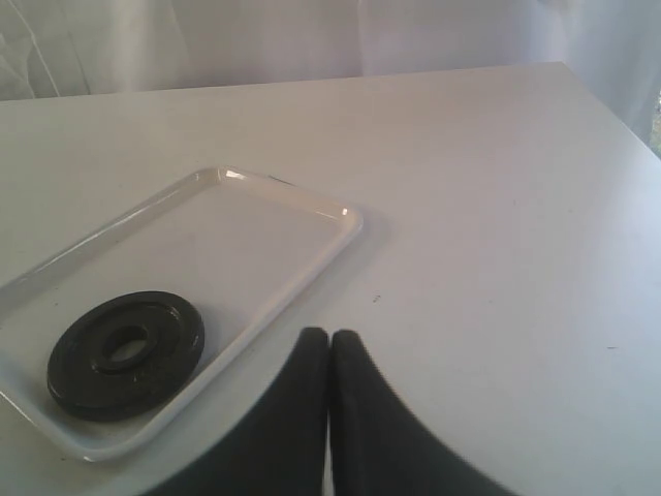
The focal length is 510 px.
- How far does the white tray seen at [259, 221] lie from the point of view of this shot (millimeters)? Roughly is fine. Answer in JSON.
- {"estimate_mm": 466}
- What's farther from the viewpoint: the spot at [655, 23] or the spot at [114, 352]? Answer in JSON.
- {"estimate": "spot at [655, 23]"}
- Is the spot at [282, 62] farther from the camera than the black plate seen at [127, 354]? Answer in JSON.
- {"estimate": true}
